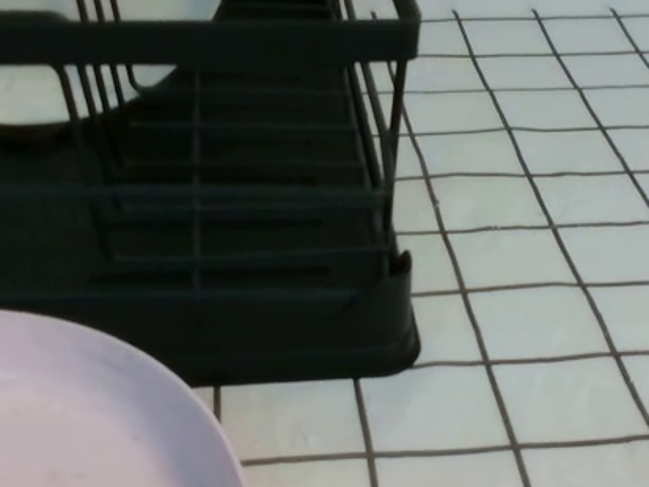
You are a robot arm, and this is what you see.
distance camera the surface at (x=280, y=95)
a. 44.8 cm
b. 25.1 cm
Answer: a.
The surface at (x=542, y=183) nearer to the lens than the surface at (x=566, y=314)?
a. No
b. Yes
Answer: a.
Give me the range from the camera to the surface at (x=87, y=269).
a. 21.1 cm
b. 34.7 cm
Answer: b.
